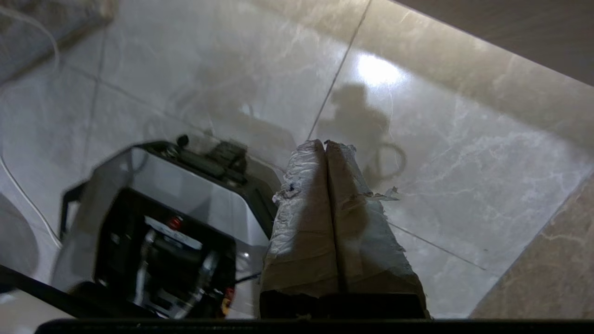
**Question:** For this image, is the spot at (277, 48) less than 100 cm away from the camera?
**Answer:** Yes

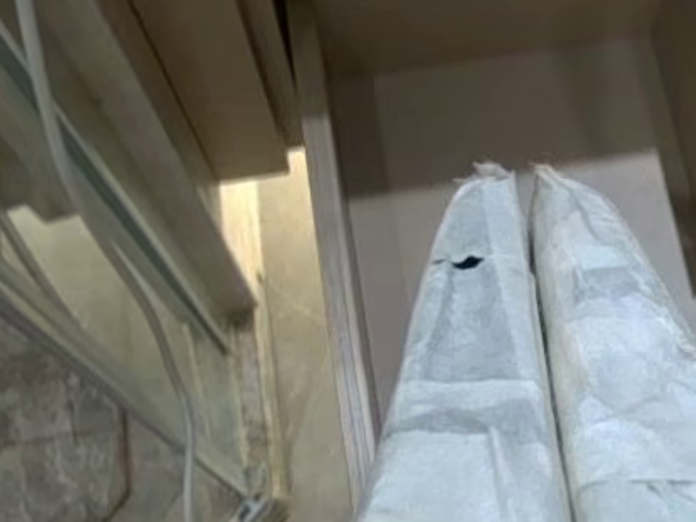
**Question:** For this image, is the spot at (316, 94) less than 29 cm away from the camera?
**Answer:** No

